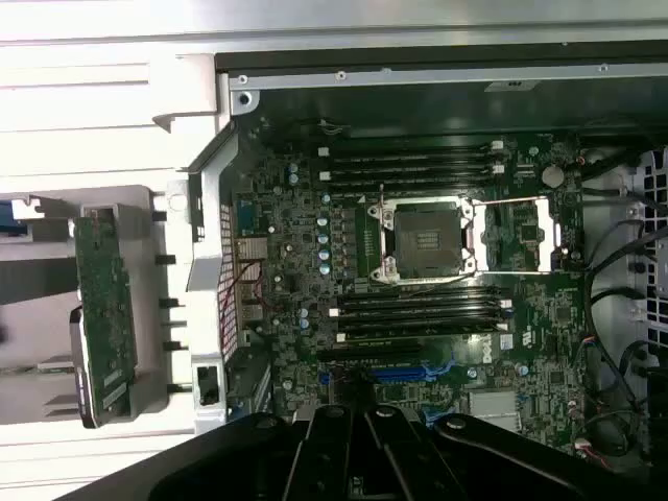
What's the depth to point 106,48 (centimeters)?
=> About 36.8cm
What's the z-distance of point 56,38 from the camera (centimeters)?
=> About 36.7cm
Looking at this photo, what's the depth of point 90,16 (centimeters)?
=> About 36.6cm
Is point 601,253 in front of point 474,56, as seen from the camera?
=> No
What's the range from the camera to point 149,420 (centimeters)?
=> About 37.6cm
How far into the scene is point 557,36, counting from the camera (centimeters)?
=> About 37.4cm
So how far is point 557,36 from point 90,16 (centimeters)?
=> About 42.6cm
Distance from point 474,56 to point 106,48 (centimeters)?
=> About 33.1cm
